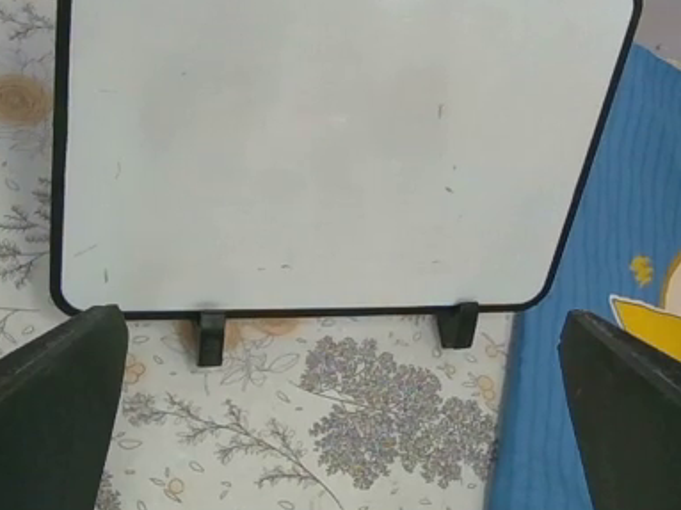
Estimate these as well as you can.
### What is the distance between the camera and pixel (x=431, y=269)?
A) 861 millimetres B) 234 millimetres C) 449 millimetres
C

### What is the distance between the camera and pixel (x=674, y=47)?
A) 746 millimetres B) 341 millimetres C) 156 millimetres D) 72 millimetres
A

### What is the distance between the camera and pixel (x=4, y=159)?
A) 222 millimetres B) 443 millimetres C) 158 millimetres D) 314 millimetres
B

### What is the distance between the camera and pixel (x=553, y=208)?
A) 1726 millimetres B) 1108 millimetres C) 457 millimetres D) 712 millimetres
C

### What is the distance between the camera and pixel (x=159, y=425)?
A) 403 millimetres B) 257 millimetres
A

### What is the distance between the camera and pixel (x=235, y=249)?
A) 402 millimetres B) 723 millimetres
A

